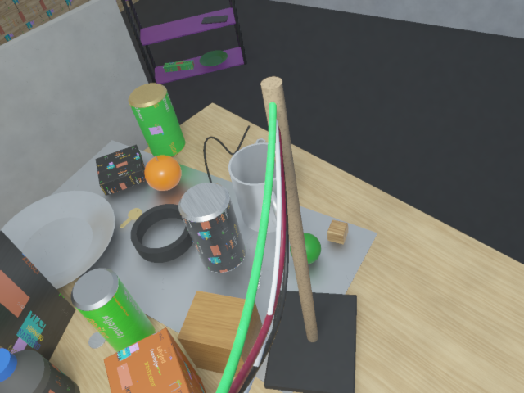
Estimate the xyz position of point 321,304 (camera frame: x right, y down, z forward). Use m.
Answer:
(0.074, 0.134, 0.564)

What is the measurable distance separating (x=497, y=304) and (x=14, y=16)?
3.241 metres

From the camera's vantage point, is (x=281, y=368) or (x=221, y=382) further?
(x=281, y=368)

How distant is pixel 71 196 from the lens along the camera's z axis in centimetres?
76.5

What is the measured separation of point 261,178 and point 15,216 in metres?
0.413

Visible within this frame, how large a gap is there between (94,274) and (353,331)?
30.4cm

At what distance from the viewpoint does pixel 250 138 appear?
82.6 centimetres

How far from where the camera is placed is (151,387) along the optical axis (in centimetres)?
40.3

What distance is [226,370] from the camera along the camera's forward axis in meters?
0.197

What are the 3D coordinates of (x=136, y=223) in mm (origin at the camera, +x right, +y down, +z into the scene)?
(-193, 41, 693)

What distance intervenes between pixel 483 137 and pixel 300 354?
5.907ft

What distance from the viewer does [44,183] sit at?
1.057 m

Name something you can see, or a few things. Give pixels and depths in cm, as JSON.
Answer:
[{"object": "coin", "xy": [96, 341], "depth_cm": 59.5}]

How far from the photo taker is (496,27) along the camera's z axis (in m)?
2.494

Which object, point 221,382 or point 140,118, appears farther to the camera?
point 140,118

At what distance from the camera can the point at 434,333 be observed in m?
0.534

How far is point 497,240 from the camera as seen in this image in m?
1.643

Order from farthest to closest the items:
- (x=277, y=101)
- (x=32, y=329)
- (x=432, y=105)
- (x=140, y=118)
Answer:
(x=432, y=105)
(x=140, y=118)
(x=32, y=329)
(x=277, y=101)
